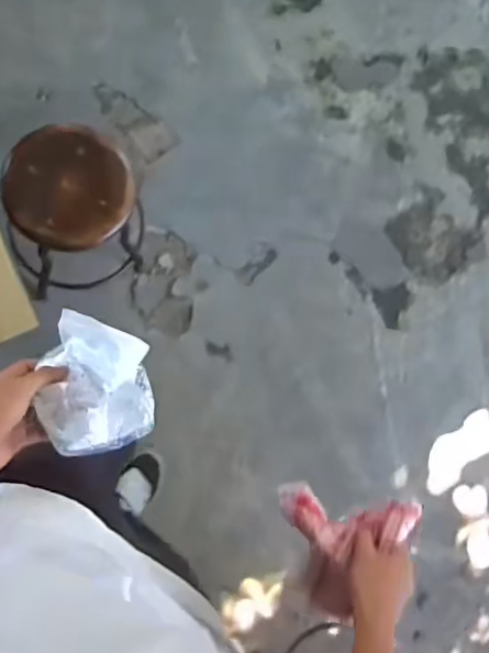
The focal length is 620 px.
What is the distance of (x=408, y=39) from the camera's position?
1679mm

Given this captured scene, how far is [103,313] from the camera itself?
1.46 m

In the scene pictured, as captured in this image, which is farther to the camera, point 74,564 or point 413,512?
point 413,512

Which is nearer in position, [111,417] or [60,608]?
[60,608]

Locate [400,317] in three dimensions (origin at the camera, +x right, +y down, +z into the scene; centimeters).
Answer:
(39.0, -2.9, 162.3)

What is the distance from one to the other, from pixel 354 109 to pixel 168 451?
3.283ft

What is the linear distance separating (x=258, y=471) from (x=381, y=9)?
4.185 ft

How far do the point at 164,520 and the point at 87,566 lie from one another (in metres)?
1.00

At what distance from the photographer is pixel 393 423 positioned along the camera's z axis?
1.60 metres

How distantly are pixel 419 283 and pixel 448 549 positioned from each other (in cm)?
65.2

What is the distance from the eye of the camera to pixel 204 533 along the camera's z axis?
1.49 m

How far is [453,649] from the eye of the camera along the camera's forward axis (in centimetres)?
157.8

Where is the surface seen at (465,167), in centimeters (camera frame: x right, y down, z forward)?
(58.1, -42.8, 168.2)

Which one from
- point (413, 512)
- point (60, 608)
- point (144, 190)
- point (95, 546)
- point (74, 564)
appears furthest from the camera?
point (144, 190)

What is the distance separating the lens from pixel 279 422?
61.22 inches

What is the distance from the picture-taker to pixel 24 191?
1.10m

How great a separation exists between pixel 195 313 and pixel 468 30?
1.10 metres

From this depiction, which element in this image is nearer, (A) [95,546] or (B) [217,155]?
(A) [95,546]

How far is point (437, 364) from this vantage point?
5.342ft

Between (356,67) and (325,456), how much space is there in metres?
1.02

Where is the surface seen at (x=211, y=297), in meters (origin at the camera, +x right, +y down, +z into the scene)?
(-0.087, -0.076, 1.539)

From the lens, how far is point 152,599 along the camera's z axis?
0.54 m

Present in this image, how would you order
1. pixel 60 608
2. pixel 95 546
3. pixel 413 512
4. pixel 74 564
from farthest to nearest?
1. pixel 413 512
2. pixel 95 546
3. pixel 74 564
4. pixel 60 608
